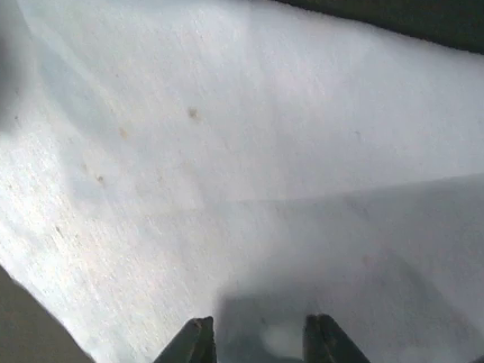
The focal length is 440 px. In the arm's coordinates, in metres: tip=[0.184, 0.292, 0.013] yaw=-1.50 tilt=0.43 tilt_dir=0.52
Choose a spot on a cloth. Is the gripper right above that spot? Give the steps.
Cloth: at (179, 152)
Where the gripper would land: (265, 330)
Gap right in the image ≈ -0.020 m
Gap up in the image ≈ 0.042 m
Image right, in the arm's axes = (cos(yaw), sin(yaw)) = (cos(-1.50), sin(-1.50)) = (0.071, -0.997)
Image up, in the arm's axes = (-sin(yaw), cos(yaw)) = (0.997, 0.071)
Move = gap right · image right + gap up · image up = -0.020 · (0.071, -0.997) + 0.042 · (0.997, 0.071) = (0.040, 0.023) m
New position = tip + move = (0.184, 0.292) + (0.040, 0.023) = (0.224, 0.315) m
Length of the move = √(0.040² + 0.023²) = 0.046 m
Lined up (within 0.02 m)? 0.046 ≥ 0.02, so no
